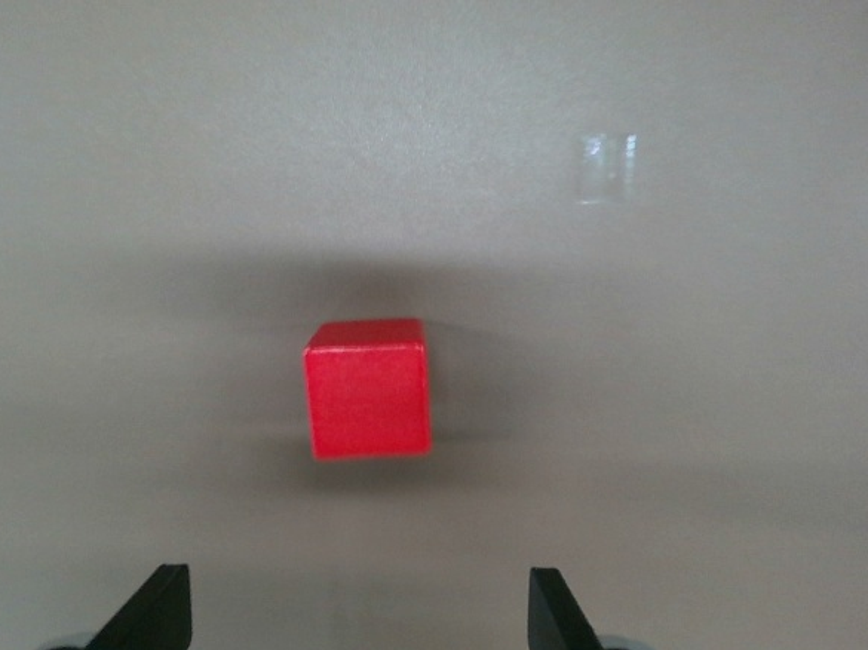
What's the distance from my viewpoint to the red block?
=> 9.4 inches
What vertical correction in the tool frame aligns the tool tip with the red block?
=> up: 2.1 inches
